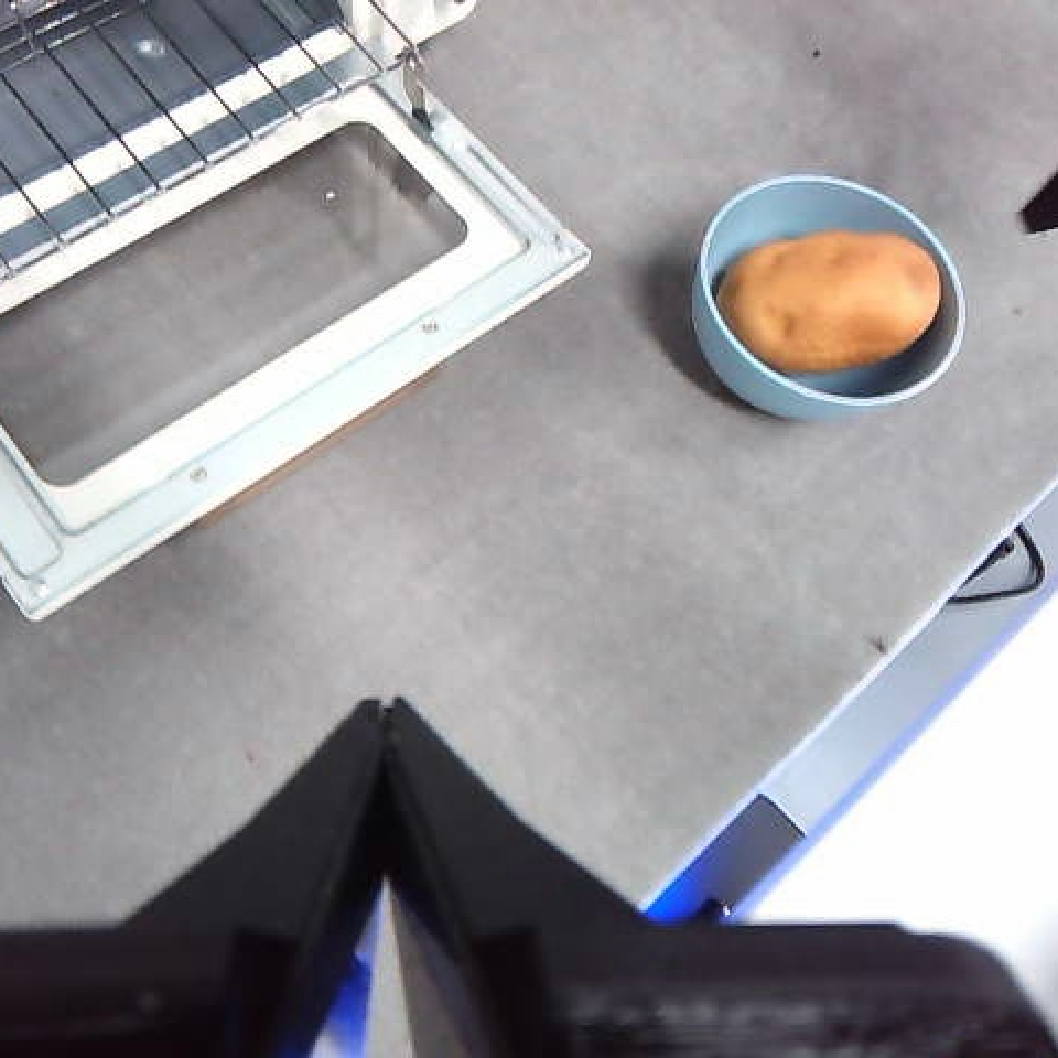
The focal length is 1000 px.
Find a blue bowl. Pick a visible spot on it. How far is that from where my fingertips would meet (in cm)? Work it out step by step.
Where the fingertips would meet: at (390, 770), depth ≈ 12.3 cm
Blue bowl: at (785, 208), depth ≈ 48.6 cm
Ahead = object depth - fingertip depth = 48.6 - 12.3 = 36.3 cm
Right of the fingertips ≈ 19.4 cm
Down from the fingertips ≈ -18.5 cm
Total distance = sqrt(ahead^2 + right^2 + down^2) = sqrt(36.3^2 + 19.4^2 + (-18.5)^2) = 45.1 cm
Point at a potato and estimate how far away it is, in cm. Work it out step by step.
Position in the image: (829, 298)
Opposite edges: (817, 232), (844, 366)
Size in pixels = sqrt((844 - 817)^2 + (366 - 232)^2) = 137 px
Real size ≈ 6.3 cm
Depth = focal length * real size / size in pixels = 1000 * 6.3 / 137 = 46.0 cm
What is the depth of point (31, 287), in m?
0.436
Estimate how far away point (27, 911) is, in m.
0.386
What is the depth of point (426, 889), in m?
0.090
